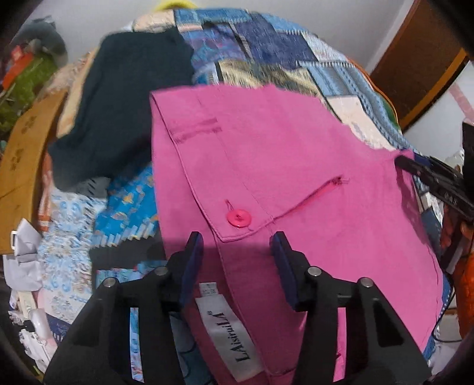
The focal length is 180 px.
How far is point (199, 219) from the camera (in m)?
0.119
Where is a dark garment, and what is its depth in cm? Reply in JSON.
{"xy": [109, 136], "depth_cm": 17.7}
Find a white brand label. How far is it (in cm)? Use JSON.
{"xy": [224, 320], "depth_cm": 8.0}
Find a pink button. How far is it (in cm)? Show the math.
Location: (239, 218)
Edge pixels: (226, 218), (251, 218)
Size in the image = 251 - 226 = 25 px
Physical size ~ 1.7 cm
Depth = focal length * physical size / size in the image = 180 * 1.7 / 25 = 12.2 cm
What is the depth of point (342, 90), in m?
0.334
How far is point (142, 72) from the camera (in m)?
0.203
